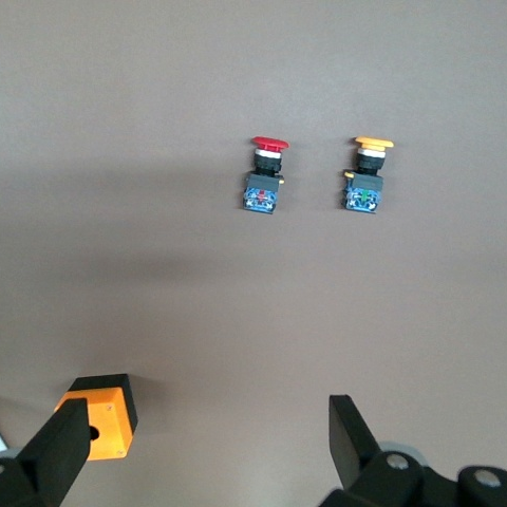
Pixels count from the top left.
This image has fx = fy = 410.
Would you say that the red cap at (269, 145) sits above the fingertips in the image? Yes.
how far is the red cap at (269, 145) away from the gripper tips Something like 0.317 meters.
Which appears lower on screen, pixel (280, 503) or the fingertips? In the shot, pixel (280, 503) appears lower than the fingertips.
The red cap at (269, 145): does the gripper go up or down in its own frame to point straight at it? It's up.
